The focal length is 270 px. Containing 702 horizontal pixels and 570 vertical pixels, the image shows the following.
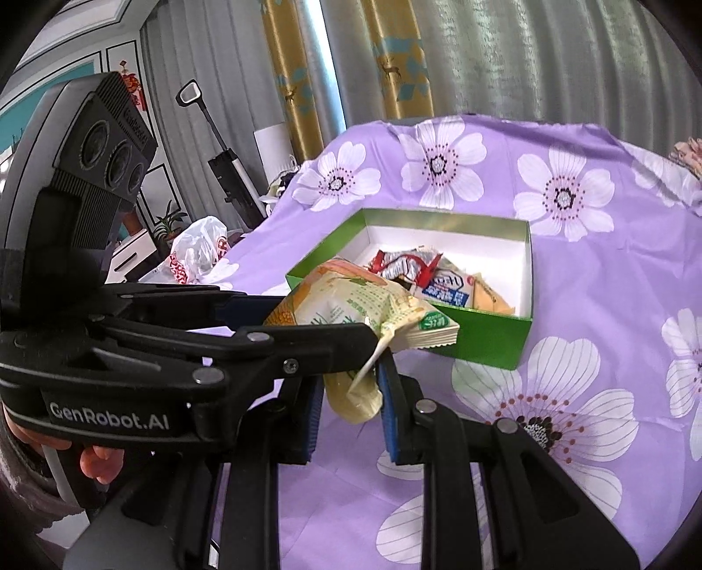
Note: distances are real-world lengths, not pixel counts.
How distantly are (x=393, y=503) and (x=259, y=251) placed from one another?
1.639 ft

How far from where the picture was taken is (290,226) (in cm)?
59.8

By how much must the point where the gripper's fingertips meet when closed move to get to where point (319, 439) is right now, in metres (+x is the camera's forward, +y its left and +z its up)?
(0.078, 0.030, -0.098)

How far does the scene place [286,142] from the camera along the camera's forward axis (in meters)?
1.111

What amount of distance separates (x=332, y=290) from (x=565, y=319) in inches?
11.44

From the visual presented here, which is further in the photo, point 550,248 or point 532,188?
point 532,188

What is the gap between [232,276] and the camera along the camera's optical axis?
0.472 meters

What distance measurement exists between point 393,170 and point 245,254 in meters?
0.405

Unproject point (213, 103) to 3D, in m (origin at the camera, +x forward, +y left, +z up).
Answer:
(1.248, 0.880, 1.163)

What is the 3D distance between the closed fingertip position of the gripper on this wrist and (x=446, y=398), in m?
0.138

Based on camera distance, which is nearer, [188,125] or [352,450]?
[352,450]

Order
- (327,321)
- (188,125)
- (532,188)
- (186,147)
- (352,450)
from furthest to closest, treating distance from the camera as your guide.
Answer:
(186,147) → (188,125) → (532,188) → (352,450) → (327,321)

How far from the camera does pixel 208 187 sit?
175.7cm

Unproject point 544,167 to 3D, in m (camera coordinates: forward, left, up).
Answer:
(0.412, -0.397, 0.246)

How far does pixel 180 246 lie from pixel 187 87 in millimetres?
913

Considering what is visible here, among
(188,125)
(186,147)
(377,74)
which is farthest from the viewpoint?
(186,147)

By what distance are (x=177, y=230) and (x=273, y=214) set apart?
1.892 meters

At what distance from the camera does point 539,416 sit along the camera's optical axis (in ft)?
0.565

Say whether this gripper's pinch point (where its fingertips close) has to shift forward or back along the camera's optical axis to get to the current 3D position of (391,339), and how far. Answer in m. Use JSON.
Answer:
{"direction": "back", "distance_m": 0.023}

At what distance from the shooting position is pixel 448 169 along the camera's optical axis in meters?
0.541

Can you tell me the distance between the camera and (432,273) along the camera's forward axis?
10.92 inches

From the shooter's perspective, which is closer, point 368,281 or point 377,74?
point 368,281

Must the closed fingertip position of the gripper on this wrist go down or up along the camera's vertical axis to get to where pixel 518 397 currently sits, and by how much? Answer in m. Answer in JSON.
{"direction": "down", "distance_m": 0.065}

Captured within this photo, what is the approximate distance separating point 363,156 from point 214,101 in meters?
1.349

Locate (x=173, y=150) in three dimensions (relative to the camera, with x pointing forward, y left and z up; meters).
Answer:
(1.682, 1.501, 1.145)

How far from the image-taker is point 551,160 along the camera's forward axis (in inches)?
15.69

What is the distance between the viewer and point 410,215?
0.397 meters
